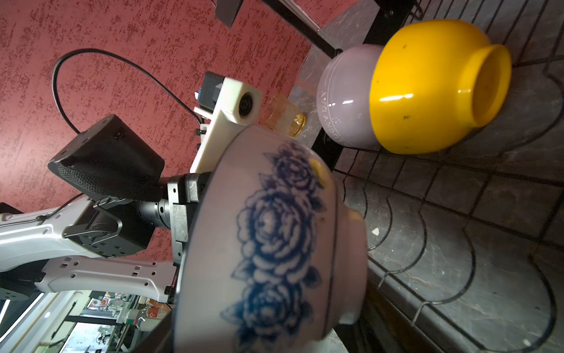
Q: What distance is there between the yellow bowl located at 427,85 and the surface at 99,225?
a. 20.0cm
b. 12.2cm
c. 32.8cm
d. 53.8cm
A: c. 32.8cm
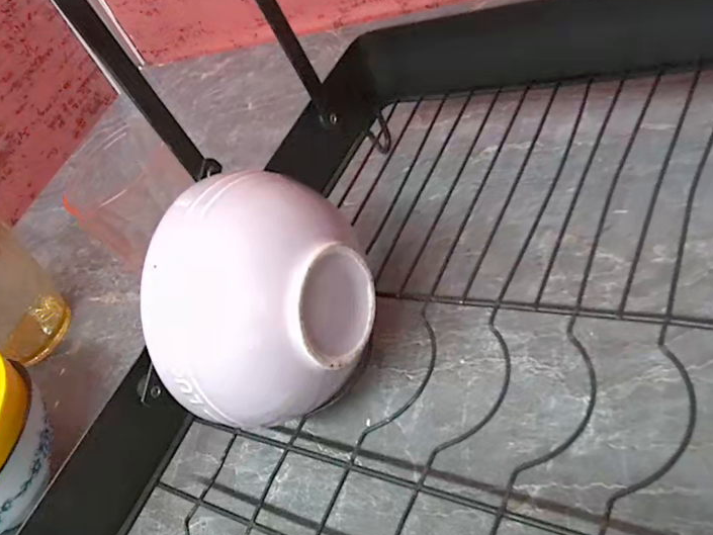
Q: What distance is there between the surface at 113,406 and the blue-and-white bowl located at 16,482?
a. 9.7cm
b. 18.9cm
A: a. 9.7cm
